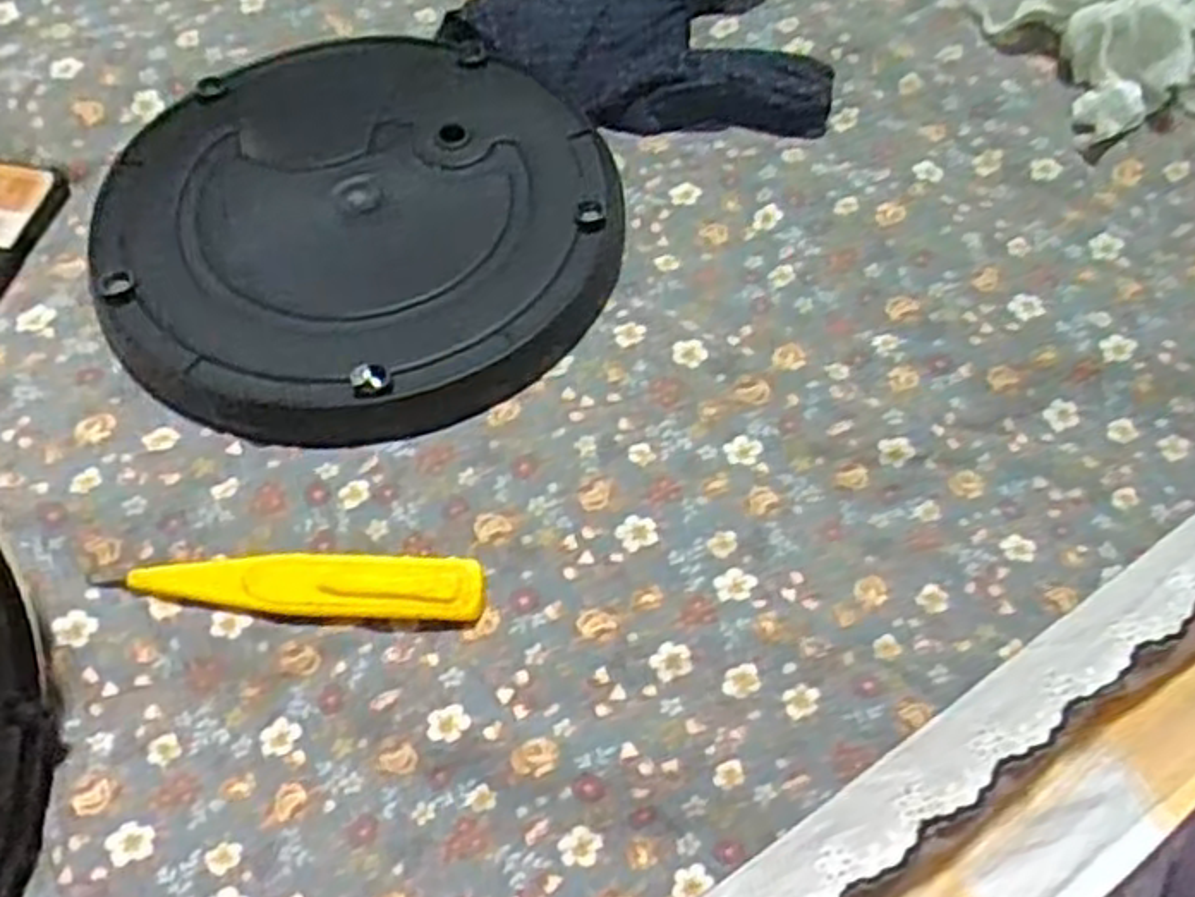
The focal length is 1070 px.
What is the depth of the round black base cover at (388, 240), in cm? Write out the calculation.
Edge pixels: (87, 240), (626, 240)
Physical span ≈ 20.1 cm
Span in the image = 626 − 87 = 539 px
Depth = focal length × physical span / span in the image = 1070 × 20.1 / 539 = 39.9 cm
